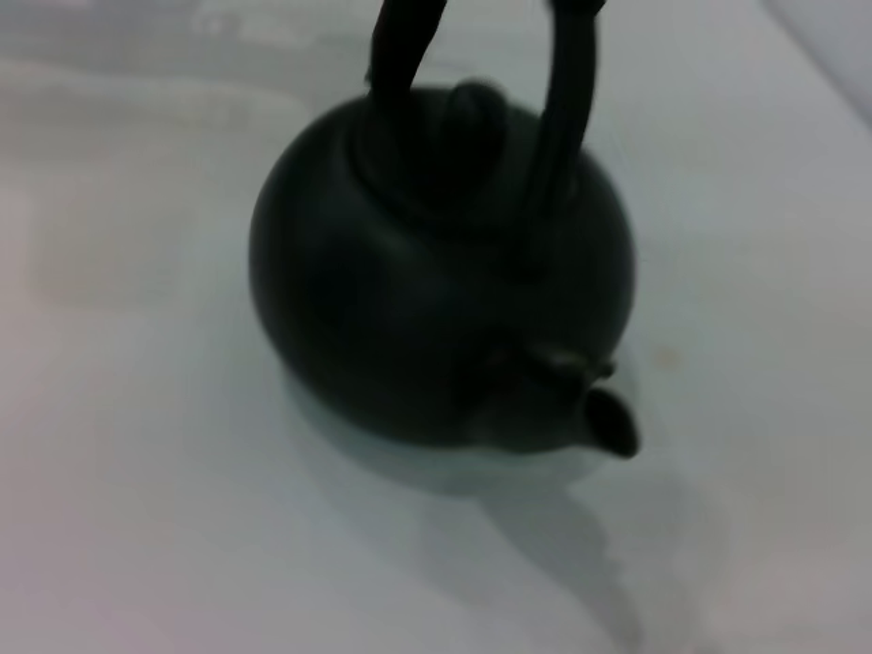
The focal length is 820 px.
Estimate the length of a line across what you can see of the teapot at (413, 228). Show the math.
Actual size ≈ 12.2 cm
Opposite edges: (251, 228), (628, 228)
Apparent size = 628 - 251 = 377 px
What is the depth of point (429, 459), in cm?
28.8
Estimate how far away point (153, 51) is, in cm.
43.4
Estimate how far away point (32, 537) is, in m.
0.245
